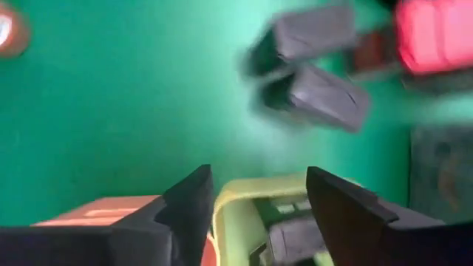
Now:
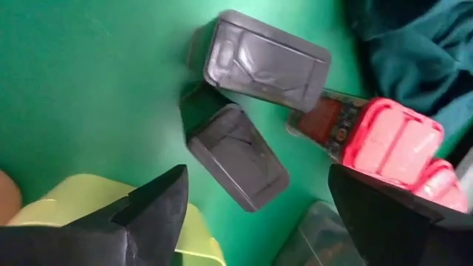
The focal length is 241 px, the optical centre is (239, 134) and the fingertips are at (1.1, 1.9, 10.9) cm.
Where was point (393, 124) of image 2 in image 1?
[426, 14]
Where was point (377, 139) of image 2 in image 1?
[420, 30]
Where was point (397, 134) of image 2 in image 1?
[436, 19]
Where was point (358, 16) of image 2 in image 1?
out of view
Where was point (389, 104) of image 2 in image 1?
[412, 4]
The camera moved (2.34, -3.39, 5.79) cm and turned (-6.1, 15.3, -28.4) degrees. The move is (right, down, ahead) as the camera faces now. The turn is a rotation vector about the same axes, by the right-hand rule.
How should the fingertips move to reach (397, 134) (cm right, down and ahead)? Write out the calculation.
Same point in image 1: (436, 19)
Lens distortion: small
With the camera's turn undone = (436, 19) rotated by (6.1, -15.3, 28.4) degrees = (382, 91)
Disparity in y = 91 − 134 = -43 px
Pixels from centre = 91 − 134 = -43 px
Depth = (focal length × move down − pixels from centre × move ahead) / disparity = (241 × (-3.39) − (-43) × 5.79) / (-43) = (-816.99 − (-248.97)) / (-43) = -568.02 / (-43) = 13.2 cm
Right of the camera = (x − centre x) × depth / focal length = (397 − 239) × 13.2 / 241 = 8.7 cm
Down from the camera = (y − centre y) × depth / focal length = (134 − 134) × 13.2 / 241 = 0.0 cm
Offset = (right, down, depth) − fingertips = (8.7, 0.0, 13.2) − (1.1, 1.9, 10.9) = (7.6, -1.9, 2.3) cm
Is that point where the fingertips would close? no
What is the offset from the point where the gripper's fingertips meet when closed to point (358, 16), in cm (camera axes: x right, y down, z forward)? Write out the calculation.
Same point in image 1: out of view, so can't triangulate
Depth ≈ 17.4 cm
Right of the camera = (x − centre x) × depth / focal length = (358 − 239) × 17.4 / 241 = 8.6 cm
Down from the camera = (y − centre y) × depth / focal length = (16 − 134) × 17.4 / 241 = -8.5 cm
Offset = (right, down, depth) − fingertips = (8.6, -8.5, 17.4) − (1.1, 1.9, 10.9) = (7.5, -10.4, 6.5) cm
Is that point where the fingertips would close? no
